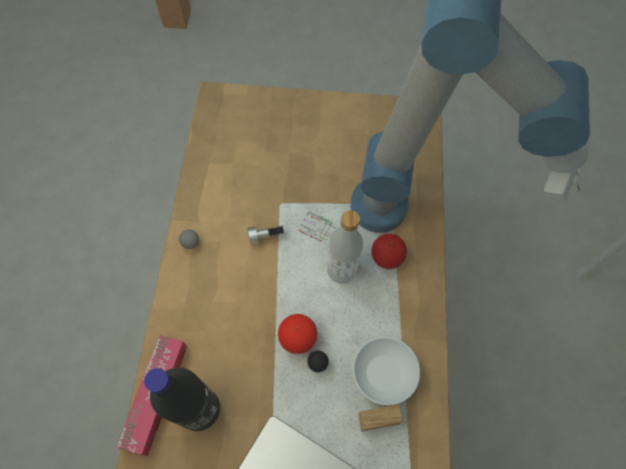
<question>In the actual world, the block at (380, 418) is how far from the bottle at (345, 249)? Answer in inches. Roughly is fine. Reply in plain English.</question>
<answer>That's roughly 12 inches.</answer>
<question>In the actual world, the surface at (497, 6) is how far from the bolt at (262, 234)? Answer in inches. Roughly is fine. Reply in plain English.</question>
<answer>That's roughly 24 inches.</answer>
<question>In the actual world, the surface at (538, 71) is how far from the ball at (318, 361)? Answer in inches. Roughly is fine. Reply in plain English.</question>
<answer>That's roughly 23 inches.</answer>
